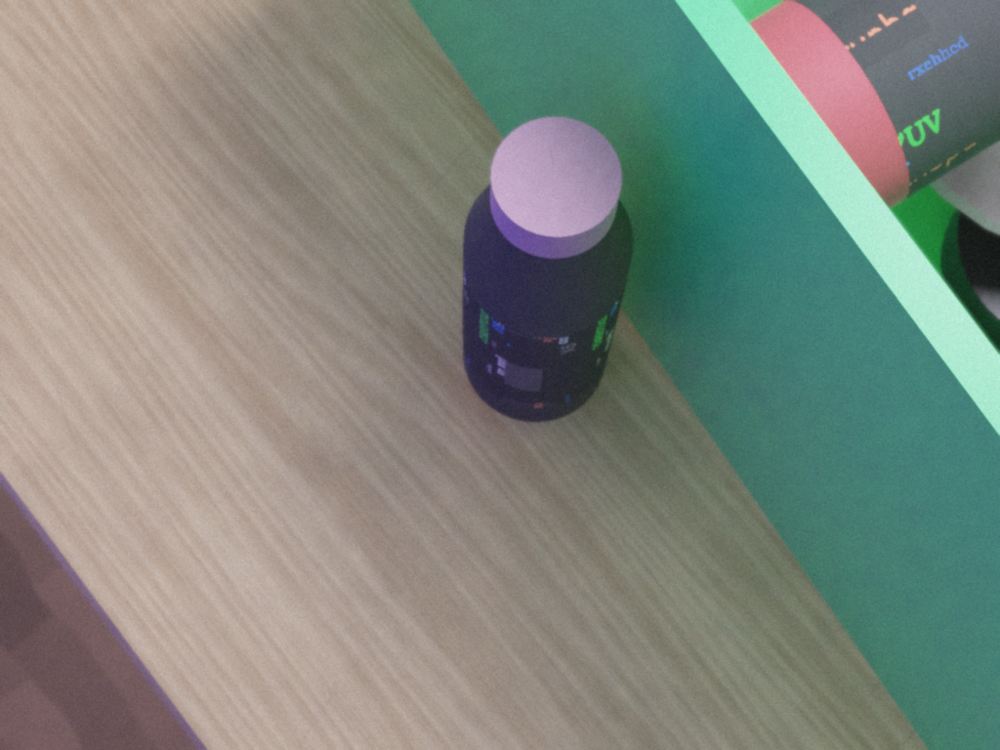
between the spot at <513, 257> and the spot at <648, 284> which is further from camera
the spot at <648, 284>
depth of the spot at <709, 204>
Answer in inches. No need to be exact. Spell it out.
sixteen inches
From this vantage point, how far off is the bottle at <545, 270> in inches? No need to be exact. Spell it out.
sixteen inches
Need to know the nearer one: the spot at <534, 161> or the spot at <615, 318>.
the spot at <534, 161>
Find the real distance, not the image one, between the bottle at <545, 270> and the spot at <766, 308>. Answer in inches. No need to be exact. Spell it out.
two inches
